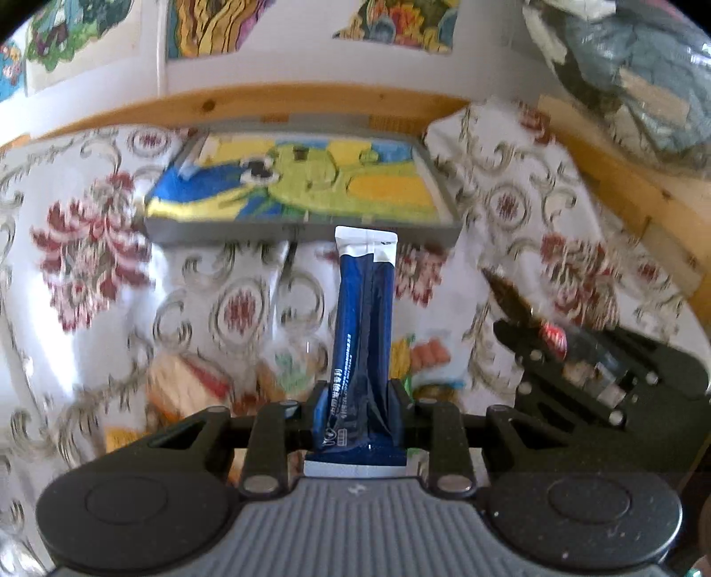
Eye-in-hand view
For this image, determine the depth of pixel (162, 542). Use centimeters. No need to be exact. 4 cm
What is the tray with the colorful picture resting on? The tray is resting on a patterned floral cloth.
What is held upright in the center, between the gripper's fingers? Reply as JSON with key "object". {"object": "blue stick sachet"}
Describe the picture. A black gripper holds a slim blue packet above a table covered with a floral cloth, with a tray at the back and assorted small packages lying around.
